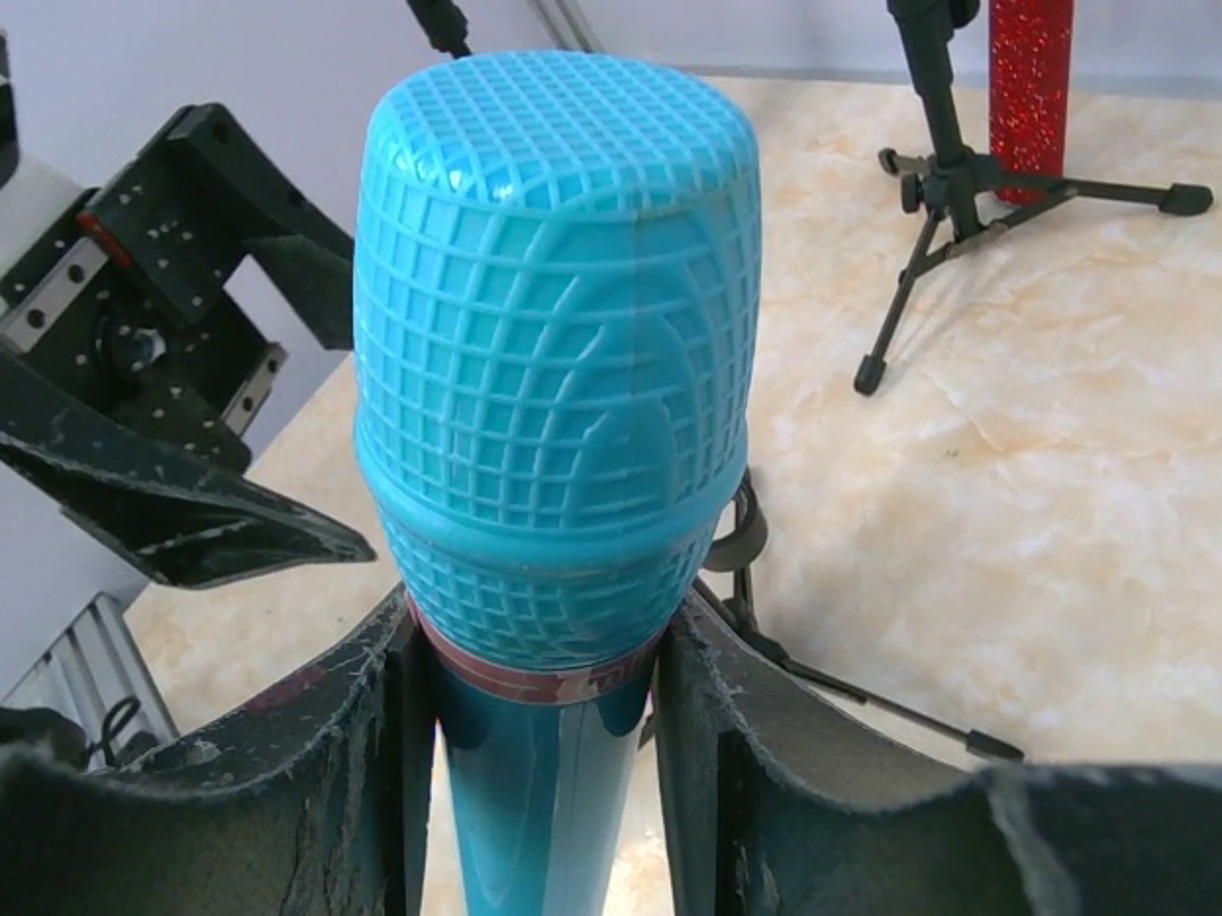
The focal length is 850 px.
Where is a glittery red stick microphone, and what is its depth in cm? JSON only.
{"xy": [1015, 75], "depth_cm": 43.5}
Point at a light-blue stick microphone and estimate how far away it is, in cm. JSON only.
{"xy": [558, 236], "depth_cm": 6.8}
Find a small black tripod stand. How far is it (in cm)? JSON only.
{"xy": [956, 173], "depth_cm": 44.8}
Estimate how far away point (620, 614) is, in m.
0.098
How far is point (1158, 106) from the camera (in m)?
0.492
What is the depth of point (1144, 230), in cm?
45.3
